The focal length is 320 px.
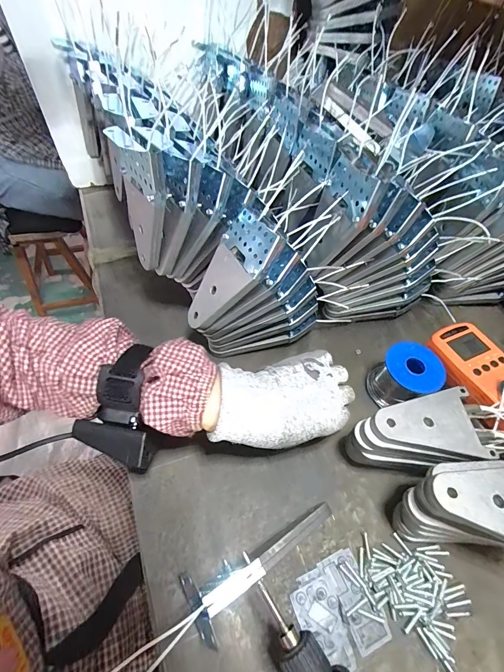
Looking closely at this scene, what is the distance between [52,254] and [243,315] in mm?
1386

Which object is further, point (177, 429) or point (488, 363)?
point (488, 363)

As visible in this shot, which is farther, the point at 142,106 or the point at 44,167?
the point at 44,167

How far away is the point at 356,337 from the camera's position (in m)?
0.436

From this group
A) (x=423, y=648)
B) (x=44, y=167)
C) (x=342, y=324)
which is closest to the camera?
(x=423, y=648)

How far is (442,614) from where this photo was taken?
274 millimetres

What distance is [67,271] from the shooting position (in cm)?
148.4

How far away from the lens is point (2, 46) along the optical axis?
29.01 inches

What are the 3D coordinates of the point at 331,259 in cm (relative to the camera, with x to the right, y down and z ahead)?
(8.6, -8.3, 34.9)

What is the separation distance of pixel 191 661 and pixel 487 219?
504mm

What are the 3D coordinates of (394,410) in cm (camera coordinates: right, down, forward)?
(13.1, 6.9, 29.8)

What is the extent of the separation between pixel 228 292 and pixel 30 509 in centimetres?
39.0

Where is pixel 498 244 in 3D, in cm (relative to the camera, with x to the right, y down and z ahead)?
(30.2, -11.2, 39.4)

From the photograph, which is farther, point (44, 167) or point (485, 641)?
point (44, 167)

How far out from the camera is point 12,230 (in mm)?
938

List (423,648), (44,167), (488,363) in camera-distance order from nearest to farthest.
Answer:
(423,648) → (488,363) → (44,167)

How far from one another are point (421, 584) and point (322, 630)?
0.317 ft

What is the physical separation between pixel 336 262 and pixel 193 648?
1.214 ft

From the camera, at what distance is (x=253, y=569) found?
22.7 centimetres

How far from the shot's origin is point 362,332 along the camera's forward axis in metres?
0.444

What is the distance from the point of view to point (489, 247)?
1.309ft

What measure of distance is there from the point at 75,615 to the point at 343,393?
1.207 ft

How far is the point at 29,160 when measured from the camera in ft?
2.946
